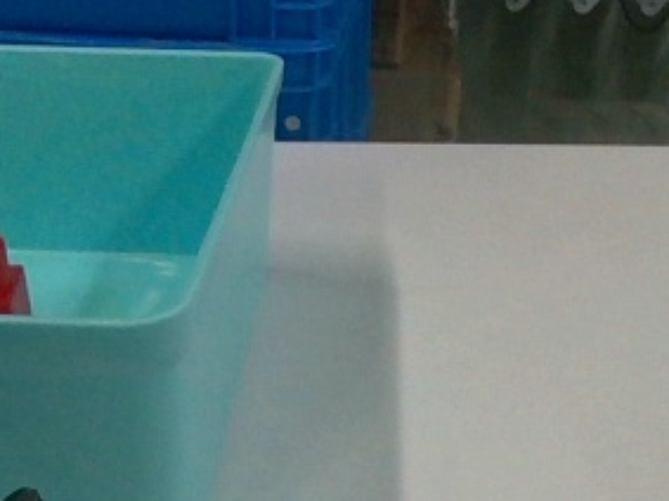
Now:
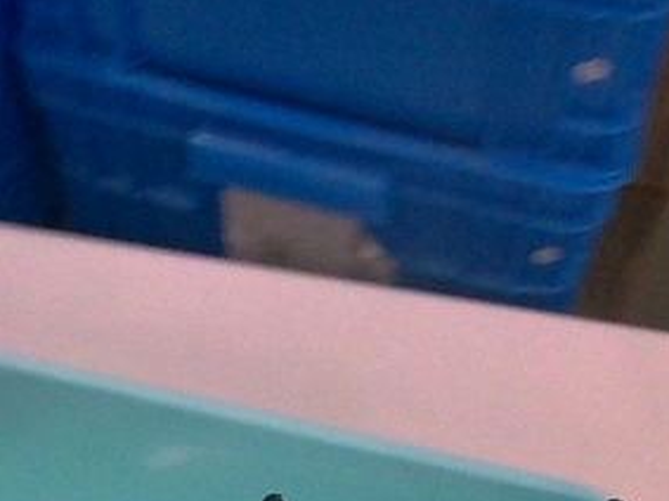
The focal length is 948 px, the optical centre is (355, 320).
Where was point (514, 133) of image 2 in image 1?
[249, 28]
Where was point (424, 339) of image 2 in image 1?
hidden
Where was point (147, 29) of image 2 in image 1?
out of view
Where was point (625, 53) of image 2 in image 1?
out of view
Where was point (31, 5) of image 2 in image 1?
out of view
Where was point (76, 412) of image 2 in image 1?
out of view
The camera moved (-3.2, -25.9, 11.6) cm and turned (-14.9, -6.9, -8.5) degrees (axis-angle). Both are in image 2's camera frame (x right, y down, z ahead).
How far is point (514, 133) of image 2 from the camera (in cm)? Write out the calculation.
Same point in image 1: (249, 28)
Lens distortion: small
Corrected for the turn = (249, 28) rotated by (14.9, 6.9, 8.5) degrees = (427, -276)
Disparity in y = -276 − 133 = -409 px
Pixels from centre = -276 − 320 = -596 px
Depth = (focal length × move down − pixels from centre × move ahead) ÷ disparity = (948 × (-25.9) − (-596) × 11.6) ÷ (-409) = (-24553.2 − (-6913.6)) ÷ (-409) = -17639.6 ÷ (-409) = 43.1 cm
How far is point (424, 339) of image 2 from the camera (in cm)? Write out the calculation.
Same point in image 1: hidden, so can't triangulate
Depth ≈ 41.9 cm
